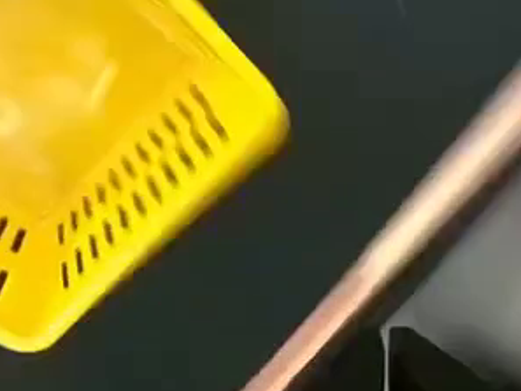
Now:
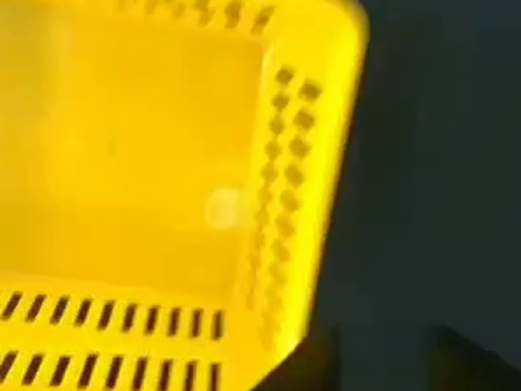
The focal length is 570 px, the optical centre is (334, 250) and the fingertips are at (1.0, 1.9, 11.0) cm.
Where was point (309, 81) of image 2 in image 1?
[220, 123]
